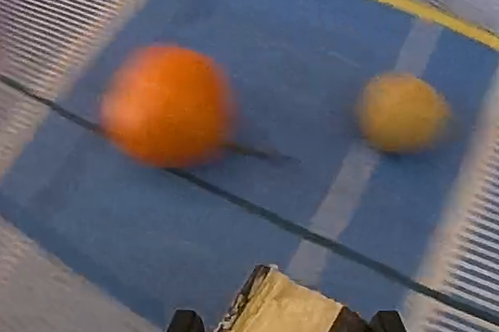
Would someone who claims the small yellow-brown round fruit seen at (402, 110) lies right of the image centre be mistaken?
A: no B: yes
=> A
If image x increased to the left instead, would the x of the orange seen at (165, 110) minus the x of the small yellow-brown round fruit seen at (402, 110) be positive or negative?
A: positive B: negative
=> A
